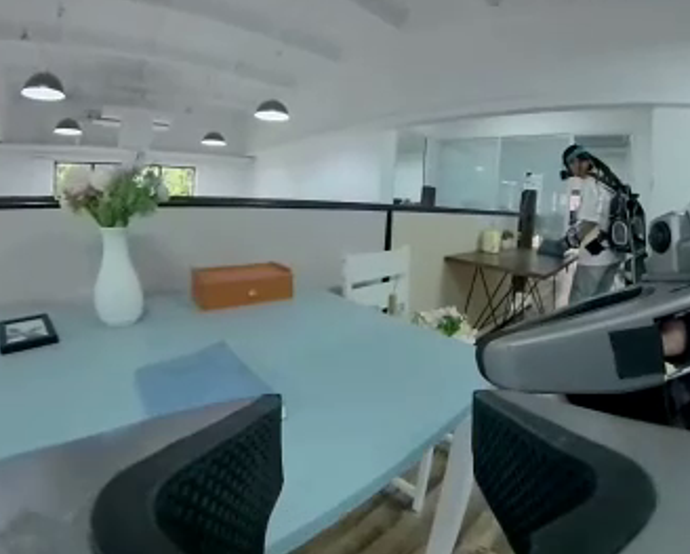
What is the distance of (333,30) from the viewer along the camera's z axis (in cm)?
386.5

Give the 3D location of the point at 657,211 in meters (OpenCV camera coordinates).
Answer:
(2.852, -0.535, 2.089)

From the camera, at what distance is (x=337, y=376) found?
50.0cm

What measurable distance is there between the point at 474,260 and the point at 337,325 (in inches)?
50.41

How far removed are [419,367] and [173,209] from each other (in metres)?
0.768

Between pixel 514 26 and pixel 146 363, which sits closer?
pixel 146 363

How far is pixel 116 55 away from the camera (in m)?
3.555

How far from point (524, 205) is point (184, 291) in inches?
125.83

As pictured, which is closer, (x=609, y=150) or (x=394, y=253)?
(x=394, y=253)

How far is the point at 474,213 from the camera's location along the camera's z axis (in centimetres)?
198.1

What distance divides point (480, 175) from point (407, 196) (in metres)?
1.299

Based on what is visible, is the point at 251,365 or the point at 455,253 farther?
the point at 455,253

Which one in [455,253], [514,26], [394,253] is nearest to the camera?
[394,253]

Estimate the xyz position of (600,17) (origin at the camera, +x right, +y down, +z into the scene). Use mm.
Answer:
(2504, -2542, 1949)

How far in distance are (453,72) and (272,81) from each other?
10.527 feet

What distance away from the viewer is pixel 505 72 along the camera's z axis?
113.25 inches

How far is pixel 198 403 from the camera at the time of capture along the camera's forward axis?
39.3 cm

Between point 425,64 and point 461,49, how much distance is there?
1.764 feet

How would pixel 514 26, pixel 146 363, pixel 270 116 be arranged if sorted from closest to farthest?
pixel 146 363
pixel 514 26
pixel 270 116

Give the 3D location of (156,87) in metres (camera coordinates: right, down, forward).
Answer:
(-3.356, -3.185, 4.600)

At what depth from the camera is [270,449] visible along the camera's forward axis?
0.085 meters

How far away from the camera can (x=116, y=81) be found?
13.580 ft

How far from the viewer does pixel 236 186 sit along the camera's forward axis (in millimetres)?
5880
